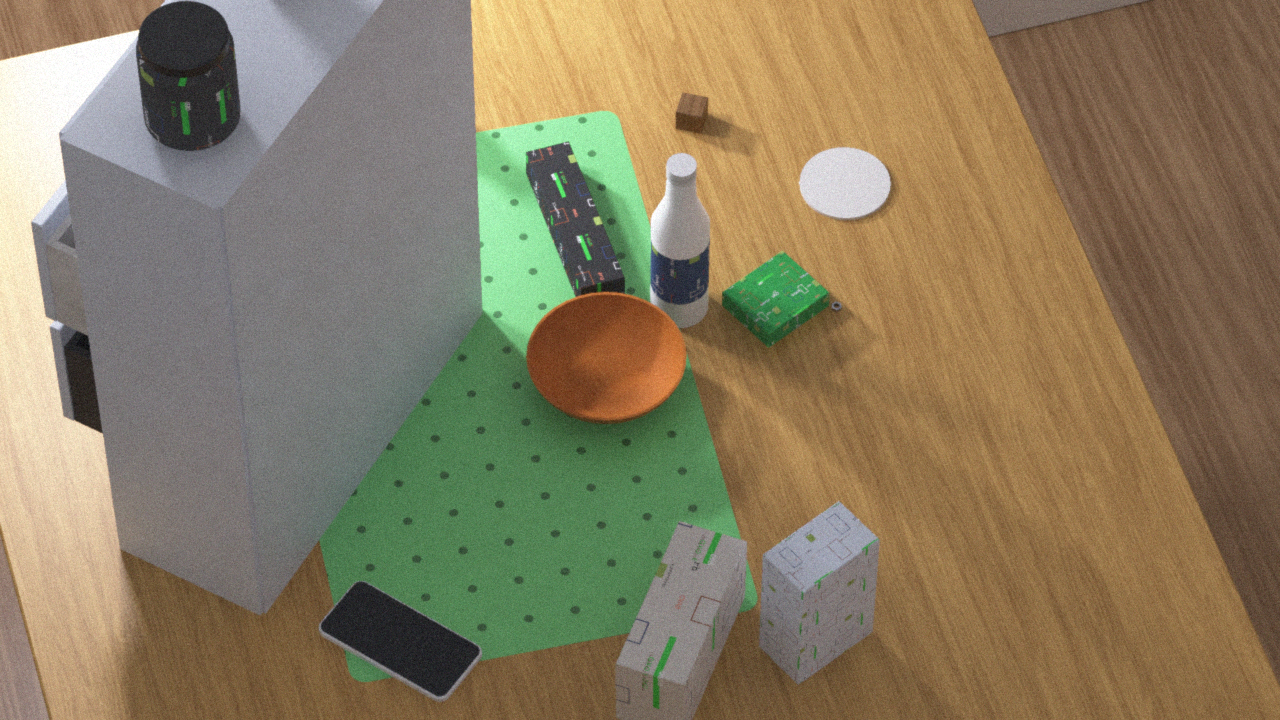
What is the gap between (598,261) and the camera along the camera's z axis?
194.94 inches

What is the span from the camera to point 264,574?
4.687 metres

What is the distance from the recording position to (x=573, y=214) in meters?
4.989

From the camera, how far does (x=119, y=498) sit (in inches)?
185.17

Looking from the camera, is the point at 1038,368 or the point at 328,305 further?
the point at 1038,368

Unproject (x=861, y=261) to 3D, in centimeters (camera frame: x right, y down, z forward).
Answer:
(23.2, -10.3, 500.3)

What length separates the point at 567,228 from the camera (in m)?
4.978

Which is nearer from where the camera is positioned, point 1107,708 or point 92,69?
point 1107,708

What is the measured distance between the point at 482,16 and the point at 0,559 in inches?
37.29

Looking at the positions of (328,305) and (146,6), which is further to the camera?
(146,6)

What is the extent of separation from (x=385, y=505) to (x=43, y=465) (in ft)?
1.152

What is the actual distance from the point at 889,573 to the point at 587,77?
0.713 metres

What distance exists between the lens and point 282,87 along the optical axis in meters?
4.302

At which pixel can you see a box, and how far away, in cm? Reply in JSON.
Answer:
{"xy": [573, 220], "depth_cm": 498.4}

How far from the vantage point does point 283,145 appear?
4.288 metres

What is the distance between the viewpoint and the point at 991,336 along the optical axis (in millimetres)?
4945

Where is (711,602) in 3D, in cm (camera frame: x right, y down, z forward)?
(6.9, 23.5, 462.7)

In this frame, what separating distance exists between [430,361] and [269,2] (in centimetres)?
62.0

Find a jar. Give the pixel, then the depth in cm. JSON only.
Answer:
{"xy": [188, 76], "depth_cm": 417.4}
